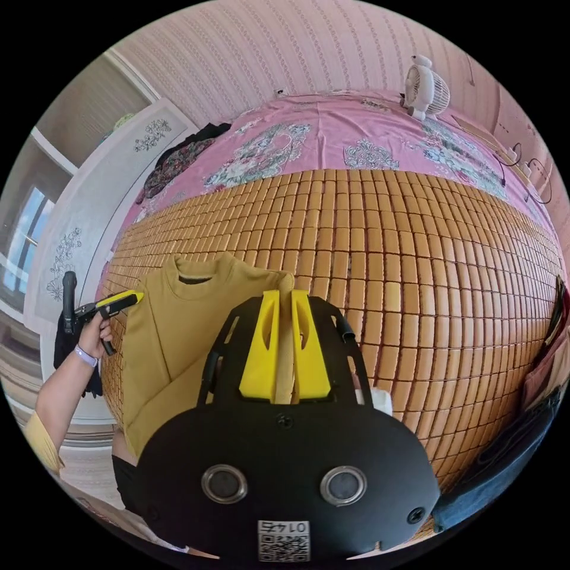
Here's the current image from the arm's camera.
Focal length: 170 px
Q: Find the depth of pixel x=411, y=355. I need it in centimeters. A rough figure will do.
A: 14 centimeters
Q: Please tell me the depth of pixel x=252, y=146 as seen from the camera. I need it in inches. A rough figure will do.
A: 15 inches
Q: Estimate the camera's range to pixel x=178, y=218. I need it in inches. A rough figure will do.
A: 15 inches
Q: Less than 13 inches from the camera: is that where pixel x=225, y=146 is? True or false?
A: False
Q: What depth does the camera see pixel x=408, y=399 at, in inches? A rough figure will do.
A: 5 inches
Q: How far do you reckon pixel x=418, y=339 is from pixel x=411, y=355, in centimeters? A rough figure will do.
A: 2 centimeters
